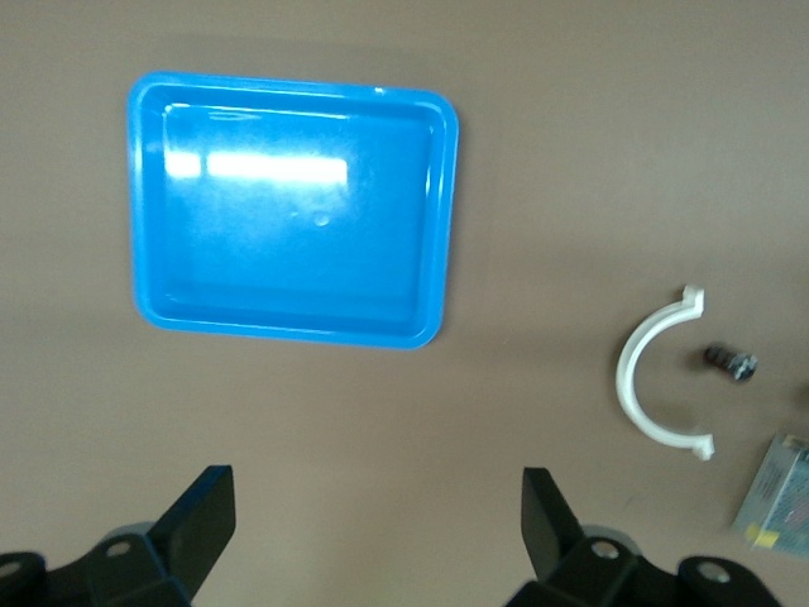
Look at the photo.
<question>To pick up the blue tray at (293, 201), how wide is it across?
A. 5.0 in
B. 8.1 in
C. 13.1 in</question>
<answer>C. 13.1 in</answer>
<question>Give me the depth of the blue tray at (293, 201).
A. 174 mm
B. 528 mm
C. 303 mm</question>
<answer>B. 528 mm</answer>
